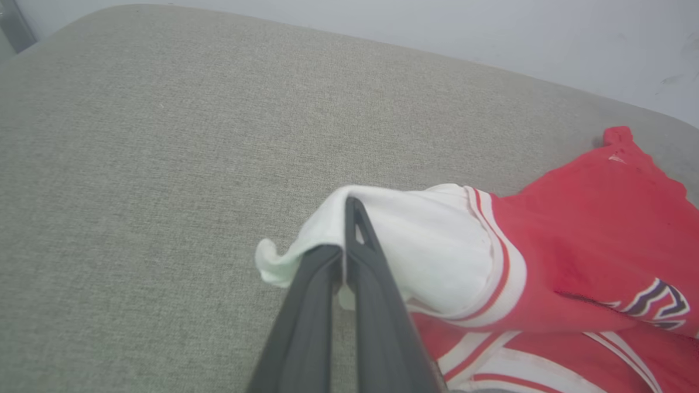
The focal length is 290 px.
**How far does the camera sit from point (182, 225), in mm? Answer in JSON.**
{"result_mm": 183}

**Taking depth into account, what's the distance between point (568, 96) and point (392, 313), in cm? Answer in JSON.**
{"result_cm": 50.6}

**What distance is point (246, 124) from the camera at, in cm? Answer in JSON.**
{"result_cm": 24.2}

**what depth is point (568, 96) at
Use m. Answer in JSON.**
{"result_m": 0.414}

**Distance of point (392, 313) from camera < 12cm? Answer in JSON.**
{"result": true}

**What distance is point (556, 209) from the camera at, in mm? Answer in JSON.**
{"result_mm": 241}

